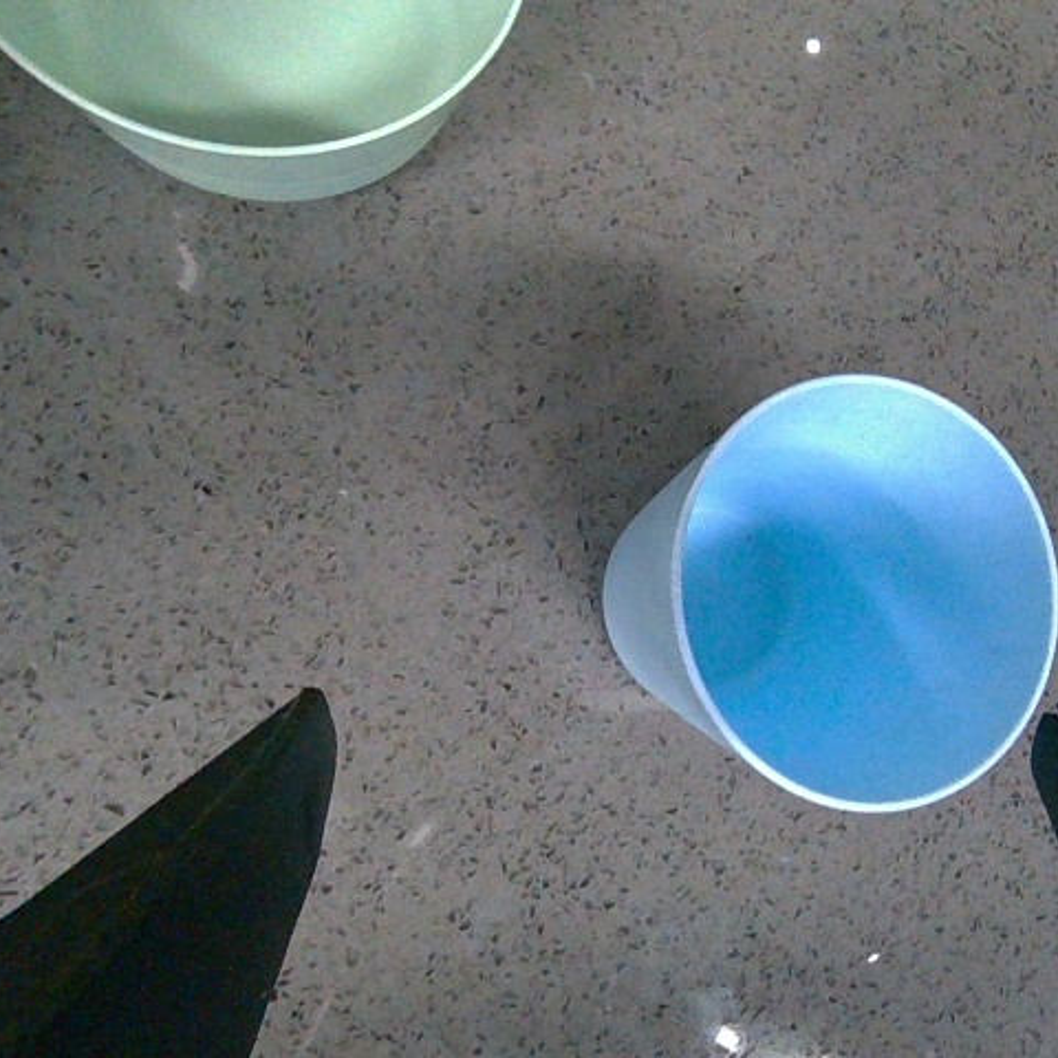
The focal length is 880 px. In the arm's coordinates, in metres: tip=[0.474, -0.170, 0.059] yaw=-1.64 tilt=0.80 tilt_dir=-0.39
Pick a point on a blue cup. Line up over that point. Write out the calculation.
Blue cup: pixel (887, 651)
Spot straight below the gripper: (472, 732)
Offset right in the image ~ 0.081 m
Offset up in the image ~ 0.020 m
Image right, in the arm's axes = (cos(yaw), sin(yaw)) = (cos(-1.64), sin(-1.64)) = (-0.069, -0.998)
Image up, in the arm's axes = (-sin(yaw), cos(yaw)) = (0.998, -0.069)
Move = offset right * image right + offset up * image up = 0.081 * (-0.069, -0.998) + 0.020 * (0.998, -0.069) = (0.014, -0.082) m
Goal = tip + move = (0.474, -0.170) + (0.014, -0.082) = (0.488, -0.252) m
Length of the move = sqrt(0.014**2 + (-0.082)**2) = 0.083 m
Lined up to begin with (within 0.02 m)? 0.083 >= 0.02, so no
